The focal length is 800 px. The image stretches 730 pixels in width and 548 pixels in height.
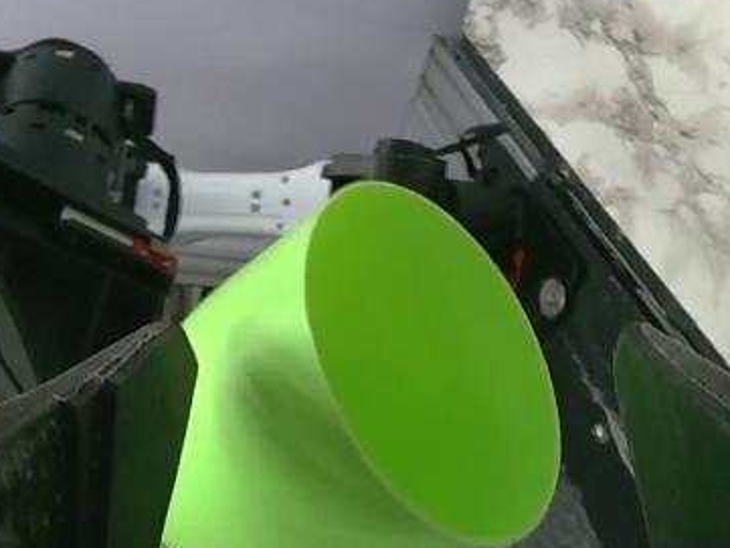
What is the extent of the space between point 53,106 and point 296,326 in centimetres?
25.0

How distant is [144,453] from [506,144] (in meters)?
0.546

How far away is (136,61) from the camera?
2.539 feet

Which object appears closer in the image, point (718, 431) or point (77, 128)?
point (718, 431)

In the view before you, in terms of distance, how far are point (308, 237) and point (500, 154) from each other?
495 mm

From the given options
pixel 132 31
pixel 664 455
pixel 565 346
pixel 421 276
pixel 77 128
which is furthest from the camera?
pixel 132 31

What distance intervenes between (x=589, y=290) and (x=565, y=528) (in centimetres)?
15.5

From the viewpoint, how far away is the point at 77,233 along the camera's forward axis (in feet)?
0.997

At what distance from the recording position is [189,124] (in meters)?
0.824

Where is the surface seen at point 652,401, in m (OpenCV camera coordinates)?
(0.044, 0.020, 0.119)

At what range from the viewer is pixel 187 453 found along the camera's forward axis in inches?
6.74

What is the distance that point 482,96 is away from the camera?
2.294ft

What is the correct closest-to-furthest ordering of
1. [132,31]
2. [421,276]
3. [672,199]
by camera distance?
1. [421,276]
2. [672,199]
3. [132,31]

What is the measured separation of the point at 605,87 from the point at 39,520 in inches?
19.29

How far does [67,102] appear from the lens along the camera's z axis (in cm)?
35.8

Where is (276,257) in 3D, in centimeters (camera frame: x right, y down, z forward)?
(-1.9, -0.4, 17.1)

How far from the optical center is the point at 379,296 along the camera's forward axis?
18.9 cm

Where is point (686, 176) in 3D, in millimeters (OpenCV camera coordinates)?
(181, -55, 431)

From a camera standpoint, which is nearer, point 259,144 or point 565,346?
point 565,346

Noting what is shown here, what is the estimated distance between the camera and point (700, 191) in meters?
0.419

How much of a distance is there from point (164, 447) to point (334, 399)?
0.030 m

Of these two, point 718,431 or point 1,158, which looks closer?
point 718,431

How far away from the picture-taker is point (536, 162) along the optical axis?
0.594 meters
